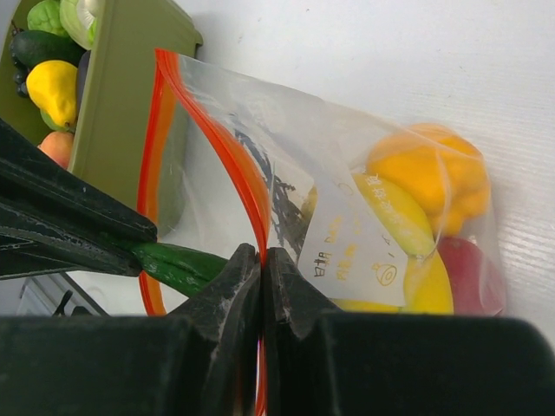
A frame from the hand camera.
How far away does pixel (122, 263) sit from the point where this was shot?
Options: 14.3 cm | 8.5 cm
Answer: 14.3 cm
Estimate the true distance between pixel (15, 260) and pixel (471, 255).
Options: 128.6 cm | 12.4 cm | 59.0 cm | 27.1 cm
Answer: 27.1 cm
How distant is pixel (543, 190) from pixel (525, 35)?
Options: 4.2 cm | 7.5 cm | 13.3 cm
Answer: 13.3 cm
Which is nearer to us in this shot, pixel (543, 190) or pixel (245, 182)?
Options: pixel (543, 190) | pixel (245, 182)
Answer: pixel (245, 182)
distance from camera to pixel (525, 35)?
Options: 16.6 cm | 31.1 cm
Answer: 31.1 cm
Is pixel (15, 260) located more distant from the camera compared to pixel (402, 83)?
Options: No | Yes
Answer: No
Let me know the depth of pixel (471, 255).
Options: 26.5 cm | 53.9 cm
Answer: 26.5 cm
